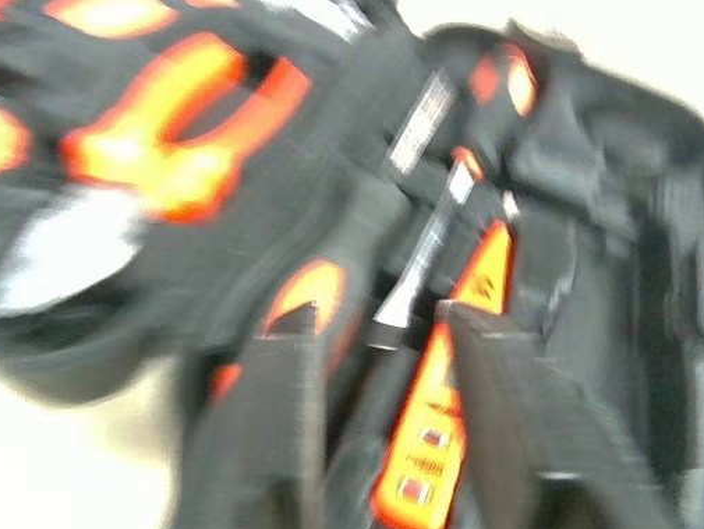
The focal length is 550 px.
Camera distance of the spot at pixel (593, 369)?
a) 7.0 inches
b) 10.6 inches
a
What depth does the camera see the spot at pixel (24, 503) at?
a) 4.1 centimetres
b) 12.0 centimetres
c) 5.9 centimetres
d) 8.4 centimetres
b
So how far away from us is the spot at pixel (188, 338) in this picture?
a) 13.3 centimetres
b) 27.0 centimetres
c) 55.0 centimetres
a
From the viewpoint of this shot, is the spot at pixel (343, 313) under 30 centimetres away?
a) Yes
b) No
a
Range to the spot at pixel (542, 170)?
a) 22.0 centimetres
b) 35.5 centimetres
a
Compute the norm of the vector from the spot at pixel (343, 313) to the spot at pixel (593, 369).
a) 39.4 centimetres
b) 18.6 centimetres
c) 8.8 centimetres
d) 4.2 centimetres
c
